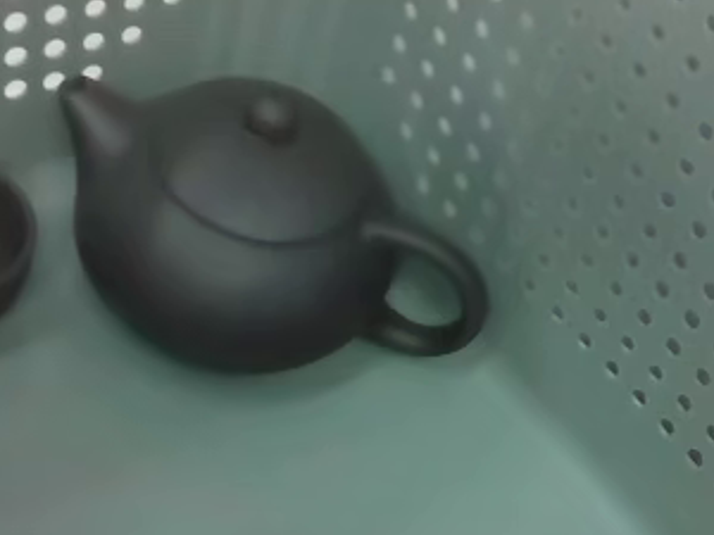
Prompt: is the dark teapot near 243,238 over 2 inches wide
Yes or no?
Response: yes

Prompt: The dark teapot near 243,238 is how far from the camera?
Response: Somewhere near 34.0 centimeters.

